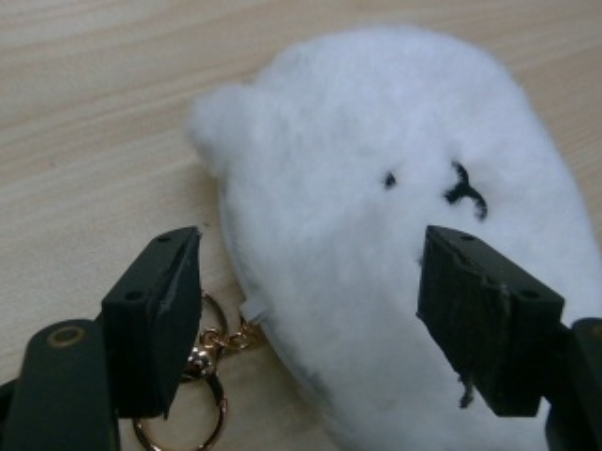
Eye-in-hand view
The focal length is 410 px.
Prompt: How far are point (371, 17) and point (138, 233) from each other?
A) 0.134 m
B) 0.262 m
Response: A

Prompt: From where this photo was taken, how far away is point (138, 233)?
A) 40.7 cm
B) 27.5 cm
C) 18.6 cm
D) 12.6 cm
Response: D

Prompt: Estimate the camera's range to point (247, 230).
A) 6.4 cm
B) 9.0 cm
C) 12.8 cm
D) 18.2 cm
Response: C

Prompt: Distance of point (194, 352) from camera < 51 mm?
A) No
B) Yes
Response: A

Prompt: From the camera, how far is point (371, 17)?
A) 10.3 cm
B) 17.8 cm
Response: B

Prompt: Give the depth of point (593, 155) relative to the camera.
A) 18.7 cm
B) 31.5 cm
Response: A

